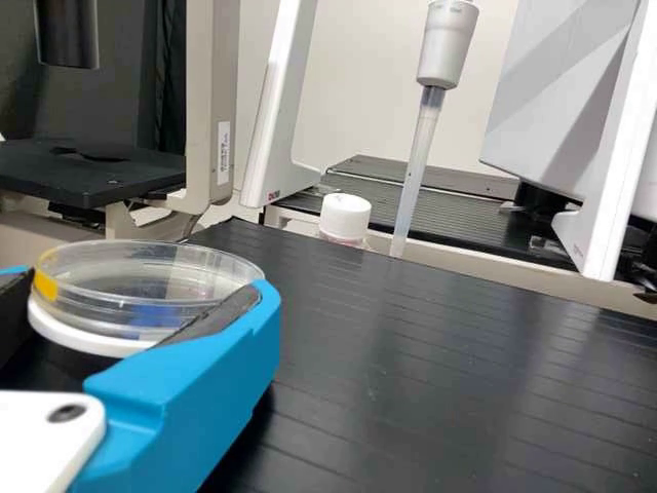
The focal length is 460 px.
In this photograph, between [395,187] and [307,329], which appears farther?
[395,187]

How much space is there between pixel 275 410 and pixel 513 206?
1.689ft

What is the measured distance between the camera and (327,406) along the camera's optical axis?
0.171 m

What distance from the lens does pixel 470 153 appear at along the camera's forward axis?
102.4cm

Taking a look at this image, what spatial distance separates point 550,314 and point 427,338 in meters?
0.099

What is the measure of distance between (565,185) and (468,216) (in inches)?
4.29

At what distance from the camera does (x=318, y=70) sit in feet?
3.415

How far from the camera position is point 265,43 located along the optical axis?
1.046 m

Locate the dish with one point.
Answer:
[155,278]

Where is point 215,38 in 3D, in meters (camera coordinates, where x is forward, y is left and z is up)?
(0.336, 0.082, 0.150)

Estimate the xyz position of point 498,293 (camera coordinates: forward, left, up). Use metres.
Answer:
(0.303, -0.111, -0.031)

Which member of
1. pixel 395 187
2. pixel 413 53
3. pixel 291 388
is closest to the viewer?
pixel 291 388

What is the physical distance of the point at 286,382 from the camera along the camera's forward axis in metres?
0.182

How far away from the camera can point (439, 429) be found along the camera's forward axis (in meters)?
0.167

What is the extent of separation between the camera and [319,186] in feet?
1.797

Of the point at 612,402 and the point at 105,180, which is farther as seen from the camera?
the point at 105,180

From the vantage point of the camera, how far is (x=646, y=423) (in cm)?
18.7

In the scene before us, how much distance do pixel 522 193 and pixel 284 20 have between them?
378mm
